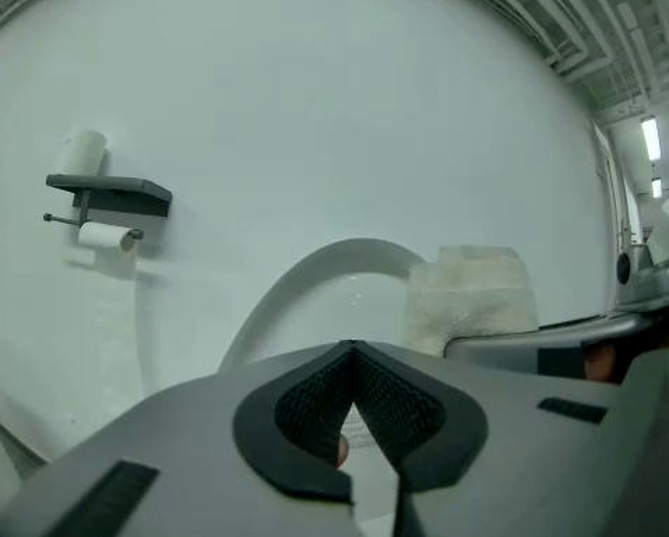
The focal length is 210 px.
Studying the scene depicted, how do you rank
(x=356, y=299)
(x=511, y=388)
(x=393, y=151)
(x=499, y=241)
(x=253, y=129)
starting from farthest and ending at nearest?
(x=499, y=241)
(x=393, y=151)
(x=253, y=129)
(x=356, y=299)
(x=511, y=388)

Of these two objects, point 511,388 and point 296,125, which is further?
point 296,125

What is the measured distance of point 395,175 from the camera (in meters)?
0.432

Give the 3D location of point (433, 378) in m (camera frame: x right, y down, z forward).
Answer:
(0.036, 0.042, 0.071)

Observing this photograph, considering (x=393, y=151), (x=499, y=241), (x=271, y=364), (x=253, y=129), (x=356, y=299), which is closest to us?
(x=271, y=364)

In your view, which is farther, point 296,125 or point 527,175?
point 527,175

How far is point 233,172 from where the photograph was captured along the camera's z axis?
36.3cm

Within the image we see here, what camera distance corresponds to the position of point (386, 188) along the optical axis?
16.86 inches

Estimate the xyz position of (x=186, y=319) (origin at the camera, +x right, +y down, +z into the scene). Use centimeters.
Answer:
(-28.1, 10.2, 36.1)

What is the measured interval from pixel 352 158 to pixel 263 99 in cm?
23.8

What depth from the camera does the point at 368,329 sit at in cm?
27.5

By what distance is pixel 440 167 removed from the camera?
0.457 metres

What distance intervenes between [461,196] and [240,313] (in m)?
0.583

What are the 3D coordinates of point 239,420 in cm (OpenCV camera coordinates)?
(-2.8, 4.4, 5.3)

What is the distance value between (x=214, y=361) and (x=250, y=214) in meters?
0.293

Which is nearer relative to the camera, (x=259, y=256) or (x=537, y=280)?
(x=259, y=256)

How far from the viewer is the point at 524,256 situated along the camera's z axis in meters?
0.541

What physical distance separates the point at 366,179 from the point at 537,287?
28.29 inches

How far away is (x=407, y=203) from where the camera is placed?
0.440 m

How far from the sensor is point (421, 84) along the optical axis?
1.430ft

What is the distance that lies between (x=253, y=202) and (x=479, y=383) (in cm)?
41.0

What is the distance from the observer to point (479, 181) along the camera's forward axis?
48.7cm

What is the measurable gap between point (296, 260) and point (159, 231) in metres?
0.325
